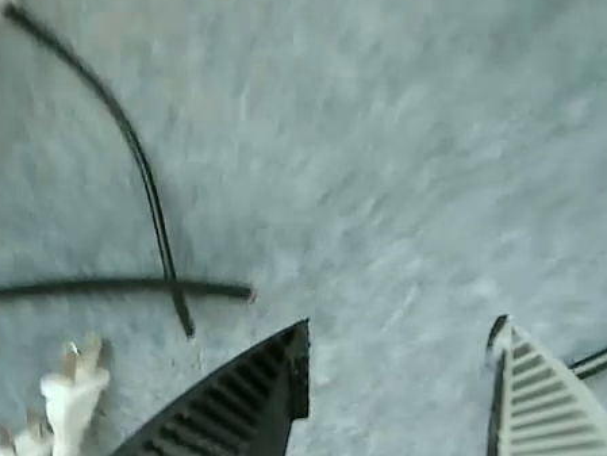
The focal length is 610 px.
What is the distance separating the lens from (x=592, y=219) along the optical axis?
0.168 meters

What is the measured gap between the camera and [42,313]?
0.756 feet

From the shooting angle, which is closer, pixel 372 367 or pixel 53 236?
pixel 372 367

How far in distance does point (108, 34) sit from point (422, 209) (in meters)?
0.113

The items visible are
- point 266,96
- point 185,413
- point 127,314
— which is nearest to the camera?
point 185,413

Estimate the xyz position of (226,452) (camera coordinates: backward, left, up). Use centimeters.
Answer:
(-9.2, 1.2, -3.4)

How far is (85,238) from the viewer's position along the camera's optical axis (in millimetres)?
219

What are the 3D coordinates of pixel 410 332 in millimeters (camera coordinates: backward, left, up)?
(-190, -34, -33)

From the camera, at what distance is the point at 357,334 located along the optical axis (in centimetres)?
19.6

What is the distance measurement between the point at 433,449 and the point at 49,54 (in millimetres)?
180

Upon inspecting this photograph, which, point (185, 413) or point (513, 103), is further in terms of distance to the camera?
point (513, 103)

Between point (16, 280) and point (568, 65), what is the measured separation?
0.199 m

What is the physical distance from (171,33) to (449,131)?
9.1 centimetres

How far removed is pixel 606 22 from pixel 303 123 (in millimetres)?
87

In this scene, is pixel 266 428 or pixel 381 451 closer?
pixel 266 428

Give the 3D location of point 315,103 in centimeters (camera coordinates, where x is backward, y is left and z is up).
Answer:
(-18.5, -0.4, 3.7)

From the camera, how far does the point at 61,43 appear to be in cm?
20.5

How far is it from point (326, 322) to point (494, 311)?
53 millimetres

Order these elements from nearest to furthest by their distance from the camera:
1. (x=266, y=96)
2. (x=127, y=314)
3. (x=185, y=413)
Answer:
1. (x=185, y=413)
2. (x=266, y=96)
3. (x=127, y=314)

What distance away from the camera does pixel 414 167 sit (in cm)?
18.0

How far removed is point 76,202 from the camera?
0.216m

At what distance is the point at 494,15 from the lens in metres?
0.166

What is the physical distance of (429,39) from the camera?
0.563ft
